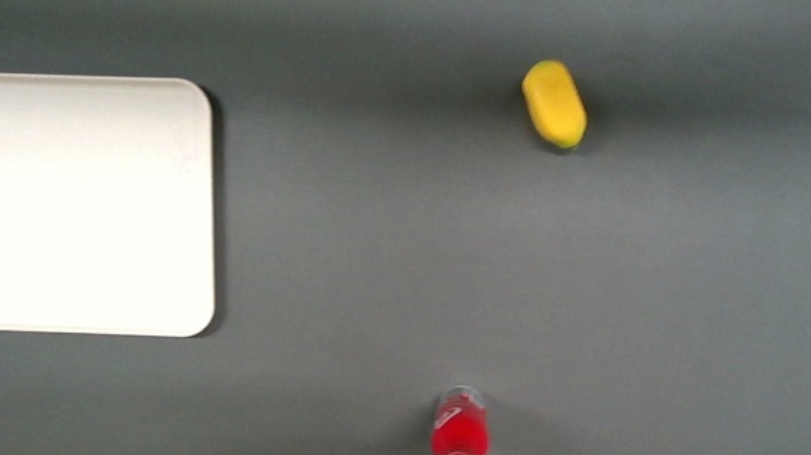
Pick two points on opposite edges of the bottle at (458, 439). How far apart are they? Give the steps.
True size ~ 5.0 cm
Edge pixels: (431, 439), (489, 439)
Apparent size = 489 - 431 = 58 px
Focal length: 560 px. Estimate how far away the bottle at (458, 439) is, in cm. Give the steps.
Distance from the camera = focal length * true size / apparent size = 560 * 5.0 / 58 = 48.3 cm
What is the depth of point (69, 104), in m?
0.577
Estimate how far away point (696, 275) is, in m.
0.590
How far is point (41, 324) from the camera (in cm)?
60.0
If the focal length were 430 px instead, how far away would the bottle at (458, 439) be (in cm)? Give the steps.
Distance from the camera = focal length * true size / apparent size = 430 * 5.0 / 58 = 37.1 cm
